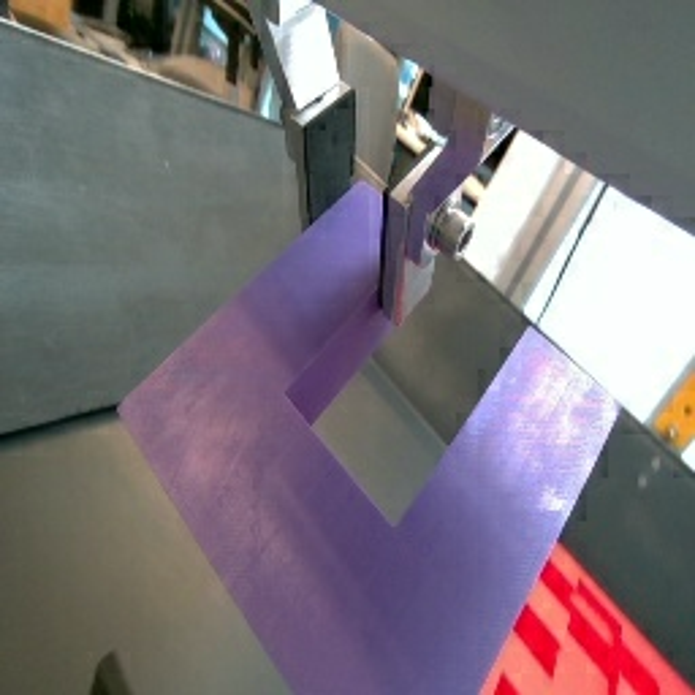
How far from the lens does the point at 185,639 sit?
24.3cm

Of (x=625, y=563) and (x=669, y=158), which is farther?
(x=625, y=563)

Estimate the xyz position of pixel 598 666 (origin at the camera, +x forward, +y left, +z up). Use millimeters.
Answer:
(328, -202, -188)

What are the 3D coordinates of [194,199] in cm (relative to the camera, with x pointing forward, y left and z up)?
(39.1, 13.5, 10.3)

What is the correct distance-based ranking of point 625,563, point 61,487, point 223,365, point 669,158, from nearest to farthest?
1. point 669,158
2. point 223,365
3. point 61,487
4. point 625,563

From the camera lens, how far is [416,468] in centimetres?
46.1

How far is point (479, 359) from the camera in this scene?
1.662 feet

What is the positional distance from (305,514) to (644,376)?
510 millimetres

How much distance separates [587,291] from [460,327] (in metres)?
0.170

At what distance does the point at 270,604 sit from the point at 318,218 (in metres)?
0.131

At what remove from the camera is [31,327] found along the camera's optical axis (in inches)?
10.93

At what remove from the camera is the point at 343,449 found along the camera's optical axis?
0.422 m

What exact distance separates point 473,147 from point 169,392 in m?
0.129

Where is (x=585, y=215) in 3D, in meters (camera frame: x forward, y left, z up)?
(0.514, -0.300, 0.121)

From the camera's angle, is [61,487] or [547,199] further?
[547,199]

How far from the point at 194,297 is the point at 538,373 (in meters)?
0.300

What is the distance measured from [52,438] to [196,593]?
12.6 cm

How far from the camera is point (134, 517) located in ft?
0.901

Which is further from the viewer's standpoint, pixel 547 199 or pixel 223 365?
pixel 547 199

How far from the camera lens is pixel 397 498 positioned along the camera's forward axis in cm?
41.4

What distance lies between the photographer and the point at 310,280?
18.8cm

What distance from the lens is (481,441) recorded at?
15.6cm

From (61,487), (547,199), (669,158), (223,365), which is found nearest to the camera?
(669,158)
